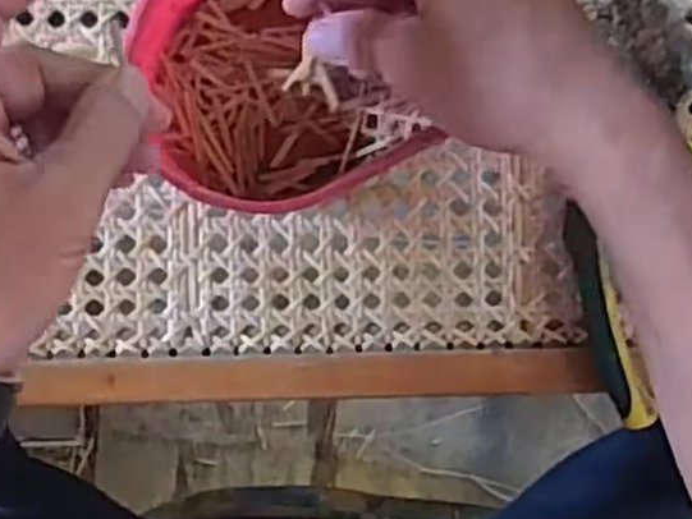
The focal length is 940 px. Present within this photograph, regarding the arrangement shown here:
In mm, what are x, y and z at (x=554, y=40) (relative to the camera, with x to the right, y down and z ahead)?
(73, -76, 336)

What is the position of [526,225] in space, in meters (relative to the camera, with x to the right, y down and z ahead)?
(0.091, -0.016, 0.477)

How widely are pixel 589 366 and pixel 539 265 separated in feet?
0.185

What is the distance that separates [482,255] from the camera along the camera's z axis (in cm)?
47.4

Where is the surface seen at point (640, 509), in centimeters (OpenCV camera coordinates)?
(15.2, 13.0, 48.1)

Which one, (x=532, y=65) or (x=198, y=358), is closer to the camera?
(x=532, y=65)

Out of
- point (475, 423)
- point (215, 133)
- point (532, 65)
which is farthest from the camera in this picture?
point (475, 423)

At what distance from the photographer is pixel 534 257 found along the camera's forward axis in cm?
47.6

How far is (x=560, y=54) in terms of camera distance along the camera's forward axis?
0.336 metres

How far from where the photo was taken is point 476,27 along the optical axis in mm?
341

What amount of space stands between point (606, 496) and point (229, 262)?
0.233 m

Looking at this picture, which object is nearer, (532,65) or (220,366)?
(532,65)

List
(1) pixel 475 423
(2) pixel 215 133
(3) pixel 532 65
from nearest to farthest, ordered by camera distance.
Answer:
(3) pixel 532 65 < (2) pixel 215 133 < (1) pixel 475 423

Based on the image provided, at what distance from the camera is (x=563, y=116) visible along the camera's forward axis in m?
0.334

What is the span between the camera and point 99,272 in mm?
459

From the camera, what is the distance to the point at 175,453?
36.01 inches

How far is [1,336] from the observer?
11.54 inches

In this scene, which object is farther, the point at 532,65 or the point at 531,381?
the point at 531,381

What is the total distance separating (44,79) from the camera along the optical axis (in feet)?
1.120

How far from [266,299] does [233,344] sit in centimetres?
2.8

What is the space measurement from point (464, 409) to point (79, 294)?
0.558 metres

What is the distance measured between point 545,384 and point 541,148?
0.561ft

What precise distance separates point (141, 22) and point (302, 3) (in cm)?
6.9
